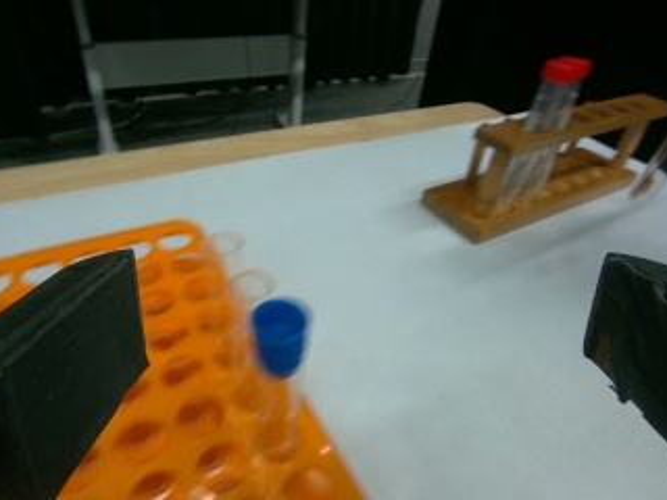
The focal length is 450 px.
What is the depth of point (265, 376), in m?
0.133
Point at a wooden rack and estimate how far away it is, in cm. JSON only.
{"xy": [588, 176], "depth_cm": 44.5}
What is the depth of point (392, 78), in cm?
268.0
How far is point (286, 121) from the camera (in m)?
1.958
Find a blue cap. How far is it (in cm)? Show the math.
Location: (280, 315)
Edge pixels: (280, 298), (280, 376)
Apparent span = 376 - 298 = 78 px
True span ≈ 2.2 cm
Distance = focal length × true span / apparent span = 450 × 2.2 / 78 = 12.7 cm
